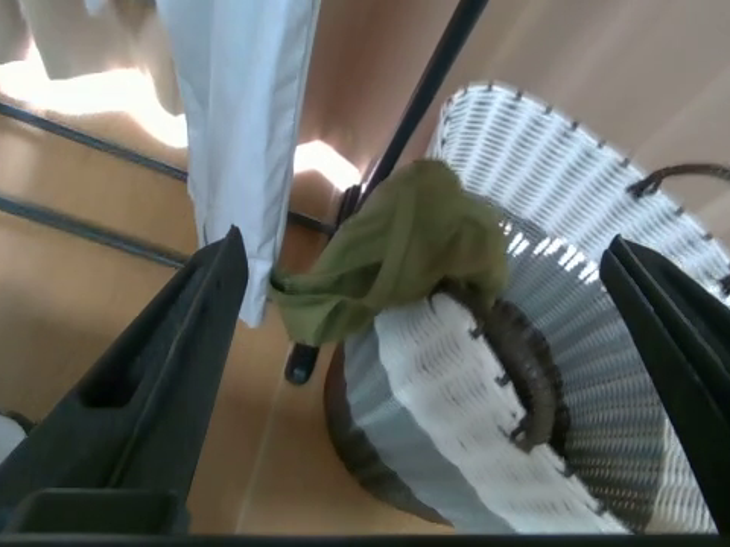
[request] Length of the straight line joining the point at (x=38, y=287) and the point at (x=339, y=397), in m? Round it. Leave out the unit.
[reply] 0.44
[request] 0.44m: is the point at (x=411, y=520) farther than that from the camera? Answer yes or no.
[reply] Yes
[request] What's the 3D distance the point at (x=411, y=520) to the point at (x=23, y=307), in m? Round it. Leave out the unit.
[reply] 0.62
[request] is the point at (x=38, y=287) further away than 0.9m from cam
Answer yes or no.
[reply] No
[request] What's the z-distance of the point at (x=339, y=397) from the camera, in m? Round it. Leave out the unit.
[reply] 0.63
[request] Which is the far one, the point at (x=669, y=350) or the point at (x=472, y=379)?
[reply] point at (x=472, y=379)
